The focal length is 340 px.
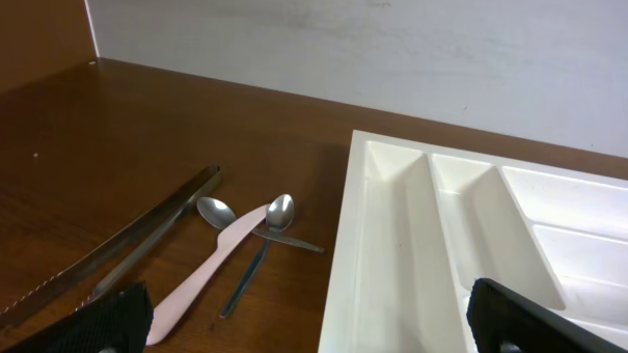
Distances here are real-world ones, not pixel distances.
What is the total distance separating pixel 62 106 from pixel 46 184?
7.65 inches

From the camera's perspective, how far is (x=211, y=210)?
0.327m

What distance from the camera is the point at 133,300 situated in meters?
0.086

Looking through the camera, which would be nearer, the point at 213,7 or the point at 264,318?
the point at 264,318

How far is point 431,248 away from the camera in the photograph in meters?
0.301

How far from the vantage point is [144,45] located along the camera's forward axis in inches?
24.51

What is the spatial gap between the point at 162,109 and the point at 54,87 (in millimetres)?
186

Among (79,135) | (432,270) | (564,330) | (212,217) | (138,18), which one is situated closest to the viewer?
(564,330)

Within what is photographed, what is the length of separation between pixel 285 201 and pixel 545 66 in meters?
0.470

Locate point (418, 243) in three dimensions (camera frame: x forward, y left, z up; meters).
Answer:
(0.328, -0.102, -0.065)

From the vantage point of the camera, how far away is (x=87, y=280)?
266 millimetres

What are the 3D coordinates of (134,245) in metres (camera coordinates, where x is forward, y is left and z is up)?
(0.298, 0.160, -0.062)

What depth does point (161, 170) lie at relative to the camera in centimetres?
39.0

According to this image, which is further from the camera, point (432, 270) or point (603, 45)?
point (603, 45)

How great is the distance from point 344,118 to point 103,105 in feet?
1.215

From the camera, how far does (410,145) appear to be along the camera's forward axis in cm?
40.5

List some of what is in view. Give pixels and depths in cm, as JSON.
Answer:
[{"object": "pink plastic knife", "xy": [208, 266], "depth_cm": 28.6}]

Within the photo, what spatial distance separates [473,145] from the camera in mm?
537
